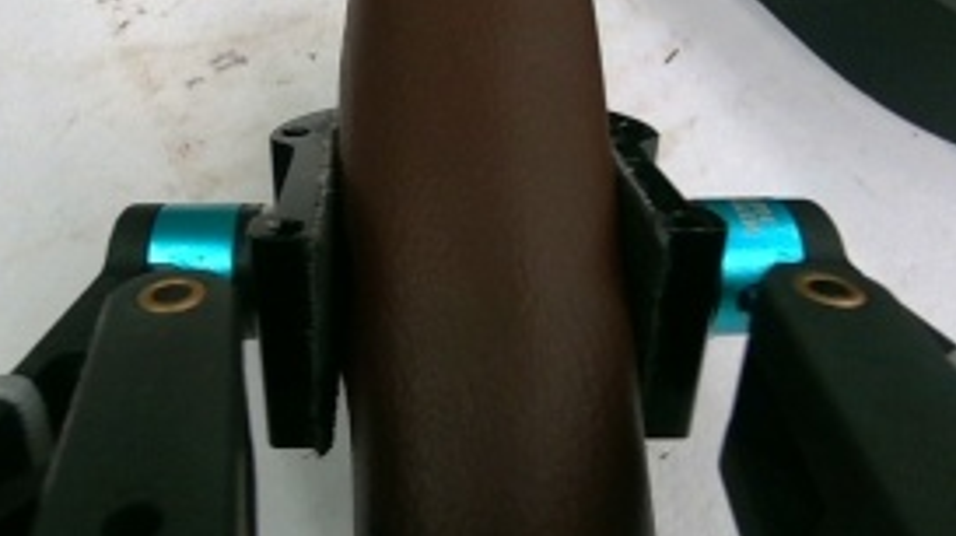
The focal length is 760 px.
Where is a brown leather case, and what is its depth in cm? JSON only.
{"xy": [502, 471], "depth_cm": 7.4}
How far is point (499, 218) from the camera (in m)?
0.084
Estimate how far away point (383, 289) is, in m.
0.085
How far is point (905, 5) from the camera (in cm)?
16.2
